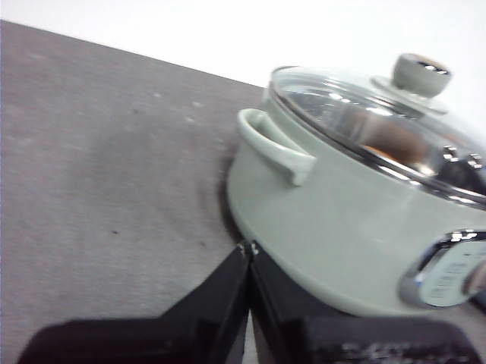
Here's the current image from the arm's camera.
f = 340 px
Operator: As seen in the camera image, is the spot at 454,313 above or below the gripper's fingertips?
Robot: Below
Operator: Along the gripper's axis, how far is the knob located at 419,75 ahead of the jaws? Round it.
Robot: Approximately 17 cm
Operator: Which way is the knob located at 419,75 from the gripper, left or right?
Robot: Right
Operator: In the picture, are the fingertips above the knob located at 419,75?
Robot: No
